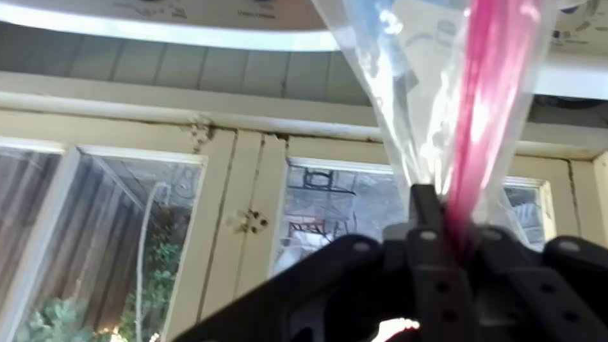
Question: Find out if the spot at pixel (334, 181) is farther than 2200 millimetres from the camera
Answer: No

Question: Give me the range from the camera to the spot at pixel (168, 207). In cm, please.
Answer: Approx. 91.1 centimetres

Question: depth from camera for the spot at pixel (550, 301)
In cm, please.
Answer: Approx. 8.9 centimetres

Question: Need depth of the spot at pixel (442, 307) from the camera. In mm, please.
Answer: Approx. 89 millimetres

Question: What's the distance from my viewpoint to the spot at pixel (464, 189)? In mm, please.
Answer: Approx. 134 millimetres

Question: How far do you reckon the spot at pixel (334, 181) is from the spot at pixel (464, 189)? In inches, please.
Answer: Approx. 29.7 inches

